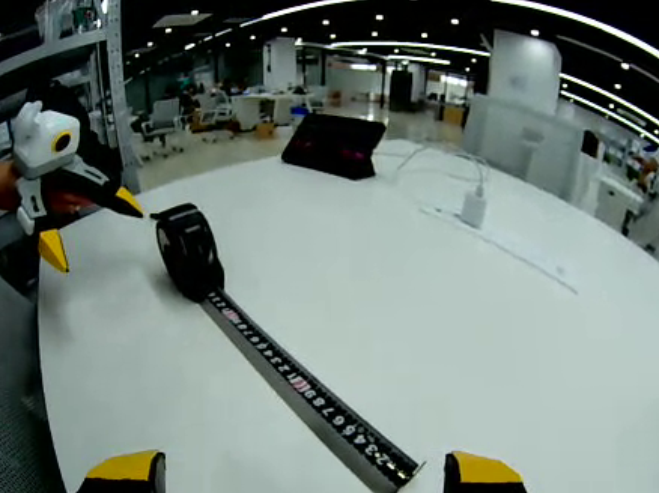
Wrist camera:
From where this photo was taken, how far away is point (524, 233) (centimeters)? Just the number. 45.9
What distance separates the case near (188, 248) from the camera (centimeters)? Just the number. 28.0
What is the distance between the camera and point (283, 257) (centimeters)? Just the number. 37.2
